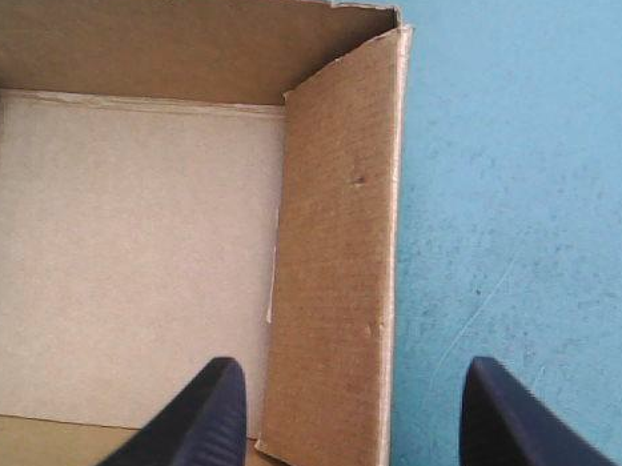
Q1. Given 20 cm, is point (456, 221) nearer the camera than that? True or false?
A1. false

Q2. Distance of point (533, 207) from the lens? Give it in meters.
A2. About 0.341 m from the camera.

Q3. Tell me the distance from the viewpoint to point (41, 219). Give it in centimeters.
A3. Depth: 32.4 cm.

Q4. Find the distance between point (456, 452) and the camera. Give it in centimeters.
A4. Somewhere near 32.5 cm.

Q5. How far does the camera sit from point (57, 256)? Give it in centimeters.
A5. About 32.1 cm from the camera.

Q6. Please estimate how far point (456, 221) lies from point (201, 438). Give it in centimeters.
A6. 27.0 cm or so.

